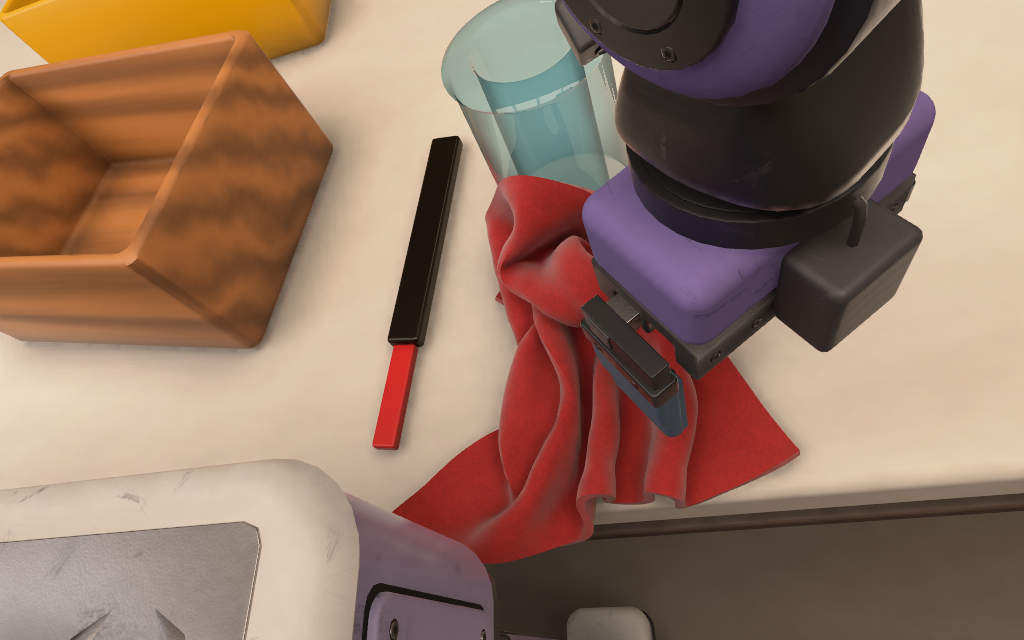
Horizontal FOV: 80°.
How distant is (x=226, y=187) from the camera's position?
0.416 metres

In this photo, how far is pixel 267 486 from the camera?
152 mm

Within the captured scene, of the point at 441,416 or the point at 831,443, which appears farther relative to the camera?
the point at 441,416

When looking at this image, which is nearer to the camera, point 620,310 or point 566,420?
point 620,310

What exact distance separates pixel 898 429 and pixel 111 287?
1.500 ft

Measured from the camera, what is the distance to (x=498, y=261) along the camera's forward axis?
1.185 ft

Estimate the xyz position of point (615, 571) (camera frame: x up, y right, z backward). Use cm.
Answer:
(-41.0, 16.9, -99.9)

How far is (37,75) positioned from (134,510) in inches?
20.42

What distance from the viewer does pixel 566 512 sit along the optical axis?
1.076 feet

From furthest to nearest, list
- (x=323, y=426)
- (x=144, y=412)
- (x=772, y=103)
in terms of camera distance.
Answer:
(x=144, y=412)
(x=323, y=426)
(x=772, y=103)

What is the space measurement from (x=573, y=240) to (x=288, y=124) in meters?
0.265

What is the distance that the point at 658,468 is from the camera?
29.7 centimetres

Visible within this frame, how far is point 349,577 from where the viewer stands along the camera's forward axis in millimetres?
144

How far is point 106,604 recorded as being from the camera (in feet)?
0.481

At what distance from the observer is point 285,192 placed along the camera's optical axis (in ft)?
1.549

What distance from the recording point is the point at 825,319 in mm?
174

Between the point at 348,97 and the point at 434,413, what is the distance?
0.334 meters

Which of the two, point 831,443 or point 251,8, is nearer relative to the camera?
point 831,443

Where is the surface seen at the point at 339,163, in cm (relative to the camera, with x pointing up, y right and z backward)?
(13.4, -14.7, -52.4)

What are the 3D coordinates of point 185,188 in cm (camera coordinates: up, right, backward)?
(8.2, -20.5, -38.5)

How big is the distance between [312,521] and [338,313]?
0.316 meters

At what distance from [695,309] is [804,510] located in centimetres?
23.9

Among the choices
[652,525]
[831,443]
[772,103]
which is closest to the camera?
[772,103]
